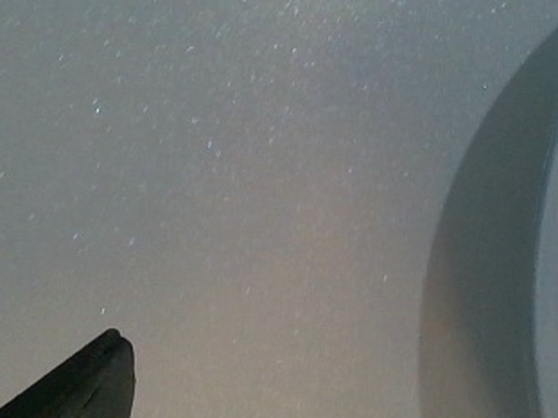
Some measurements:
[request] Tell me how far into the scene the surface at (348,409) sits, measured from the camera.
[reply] It's about 14.6 centimetres away.
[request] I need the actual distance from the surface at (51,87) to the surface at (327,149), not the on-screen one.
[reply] 5.4 centimetres
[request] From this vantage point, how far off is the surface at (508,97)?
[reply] Roughly 15.1 centimetres from the viewpoint.
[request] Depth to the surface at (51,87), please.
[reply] The depth is 14.0 centimetres.
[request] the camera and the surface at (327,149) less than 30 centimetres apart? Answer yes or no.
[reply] Yes.
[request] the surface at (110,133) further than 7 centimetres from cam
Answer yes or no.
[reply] Yes.
